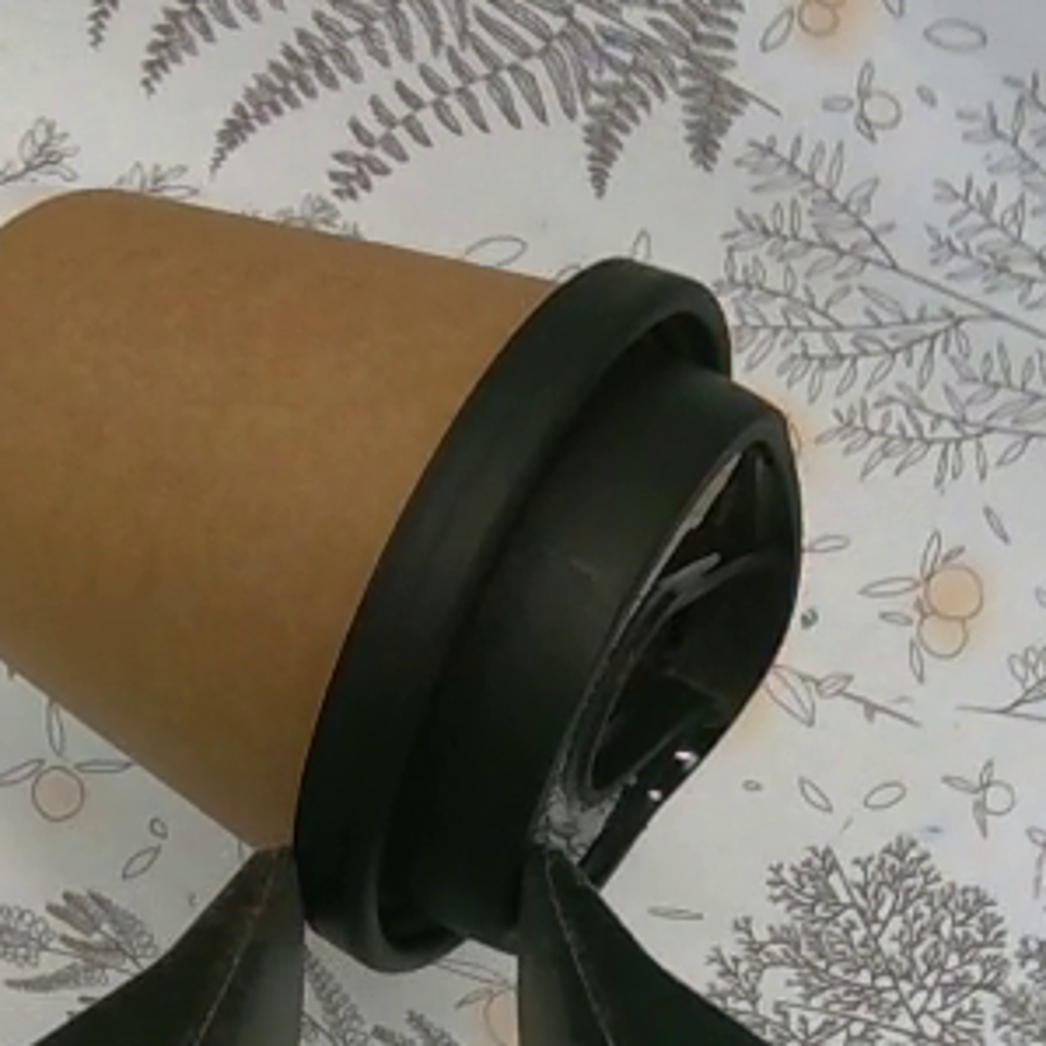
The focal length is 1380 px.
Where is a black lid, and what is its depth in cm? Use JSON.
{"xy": [582, 585], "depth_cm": 12.9}
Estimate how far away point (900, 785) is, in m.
0.240
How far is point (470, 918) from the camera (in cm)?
14.2
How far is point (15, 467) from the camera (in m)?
0.155
